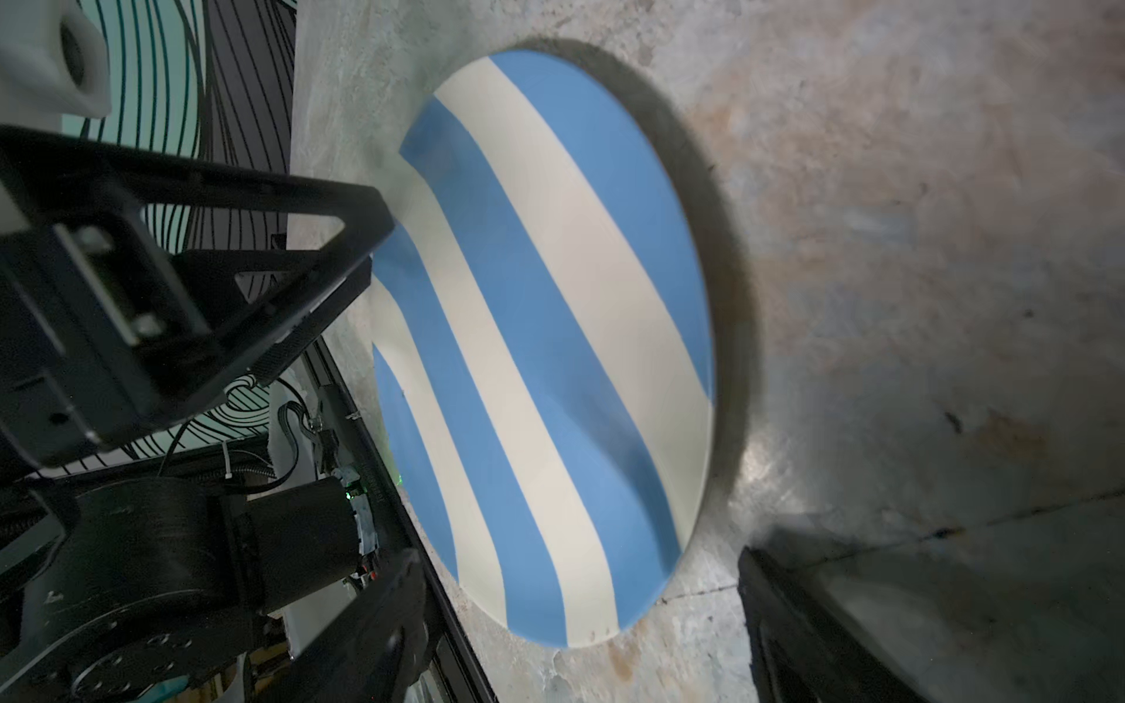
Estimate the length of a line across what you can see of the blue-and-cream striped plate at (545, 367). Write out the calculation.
Actual size ≈ 18.9 cm
Edge pixels: (521, 51), (563, 646)
Size in pixels = √((563 - 521)² + (646 - 51)²) = 596 px
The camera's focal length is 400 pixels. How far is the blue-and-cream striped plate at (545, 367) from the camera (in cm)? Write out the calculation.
Distance from the camera = focal length · actual size / size in pixels = 400 · 18.9 / 596 = 12.7 cm
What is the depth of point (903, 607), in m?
0.079
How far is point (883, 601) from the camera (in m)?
0.081
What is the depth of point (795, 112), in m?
0.084
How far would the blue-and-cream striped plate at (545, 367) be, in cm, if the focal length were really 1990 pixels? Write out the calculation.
Distance from the camera = focal length · actual size / size in pixels = 1990 · 18.9 / 596 = 63.1 cm
